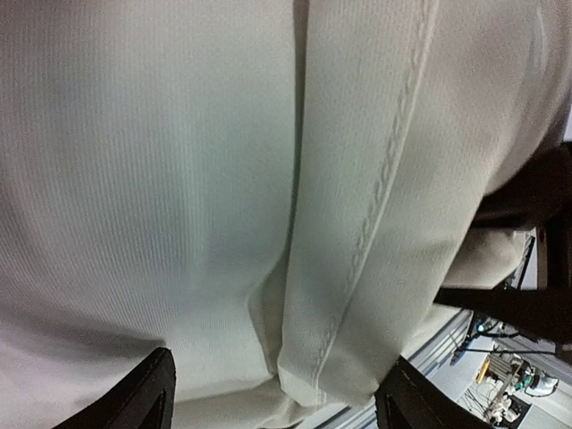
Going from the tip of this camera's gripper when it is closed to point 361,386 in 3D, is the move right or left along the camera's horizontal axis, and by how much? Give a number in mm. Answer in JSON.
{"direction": "right", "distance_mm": 29}

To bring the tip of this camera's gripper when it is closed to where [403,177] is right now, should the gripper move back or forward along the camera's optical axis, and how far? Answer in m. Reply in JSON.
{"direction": "back", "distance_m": 0.025}

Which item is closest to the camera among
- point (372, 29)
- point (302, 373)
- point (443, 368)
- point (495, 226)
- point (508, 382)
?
point (372, 29)

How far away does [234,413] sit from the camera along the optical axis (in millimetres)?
128

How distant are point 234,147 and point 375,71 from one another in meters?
0.040

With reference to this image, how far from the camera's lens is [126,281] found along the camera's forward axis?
0.261 ft

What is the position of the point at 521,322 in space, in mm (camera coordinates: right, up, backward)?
(91, -42, -83)

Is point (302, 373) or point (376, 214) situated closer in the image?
point (376, 214)

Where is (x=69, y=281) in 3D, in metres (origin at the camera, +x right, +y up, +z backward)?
(-0.059, -0.021, -0.071)

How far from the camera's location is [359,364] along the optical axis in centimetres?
8.9

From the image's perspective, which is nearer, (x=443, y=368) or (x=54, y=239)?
(x=54, y=239)

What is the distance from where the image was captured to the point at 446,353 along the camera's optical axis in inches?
16.14

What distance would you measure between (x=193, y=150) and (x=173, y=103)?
0.013 m

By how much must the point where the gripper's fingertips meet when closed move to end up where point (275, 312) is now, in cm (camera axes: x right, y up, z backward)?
(-0.1, 1.1, -2.1)

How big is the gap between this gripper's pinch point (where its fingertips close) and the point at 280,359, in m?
0.023

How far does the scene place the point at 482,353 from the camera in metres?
0.629

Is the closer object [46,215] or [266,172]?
[46,215]

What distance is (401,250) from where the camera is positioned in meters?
0.074

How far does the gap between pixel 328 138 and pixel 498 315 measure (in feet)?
0.316

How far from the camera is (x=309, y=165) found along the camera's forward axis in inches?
3.17

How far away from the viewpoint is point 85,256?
7.0cm

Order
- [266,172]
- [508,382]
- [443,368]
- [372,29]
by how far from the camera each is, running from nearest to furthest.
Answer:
[372,29]
[266,172]
[443,368]
[508,382]

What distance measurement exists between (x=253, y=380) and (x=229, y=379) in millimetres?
15

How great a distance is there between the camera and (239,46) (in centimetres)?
6.6

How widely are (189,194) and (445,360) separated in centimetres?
52.8

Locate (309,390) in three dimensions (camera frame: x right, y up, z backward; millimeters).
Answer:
(14, -80, -118)
